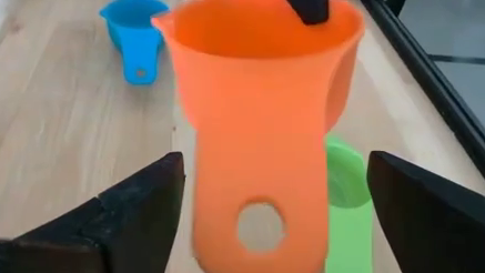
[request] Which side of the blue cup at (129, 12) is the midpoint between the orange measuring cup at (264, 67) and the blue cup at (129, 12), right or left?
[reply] right
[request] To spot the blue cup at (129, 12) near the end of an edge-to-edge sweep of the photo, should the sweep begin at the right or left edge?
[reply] right
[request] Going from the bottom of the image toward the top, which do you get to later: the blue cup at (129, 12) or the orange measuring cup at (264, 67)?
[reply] the blue cup
